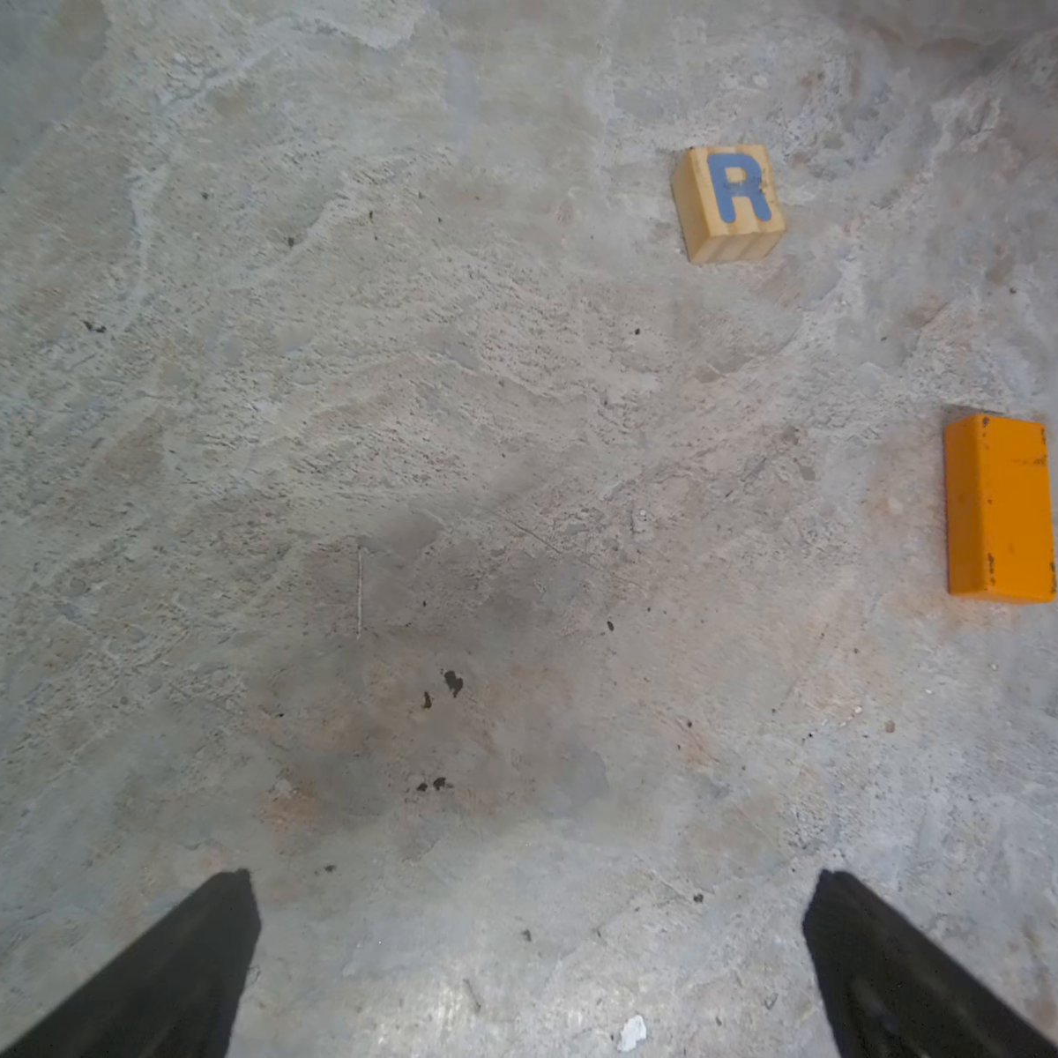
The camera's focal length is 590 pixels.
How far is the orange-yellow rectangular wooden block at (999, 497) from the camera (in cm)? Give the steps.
Real size ≈ 5.9 cm
Edges: (996, 416), (1003, 601)
Size in the image = √((1003 − 996)² + (601 − 416)²) = 185 px
Depth = focal length × real size / size in the image = 590 × 5.9 / 185 = 18.8 cm
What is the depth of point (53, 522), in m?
0.156
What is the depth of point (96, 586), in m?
0.156
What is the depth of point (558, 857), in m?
0.168
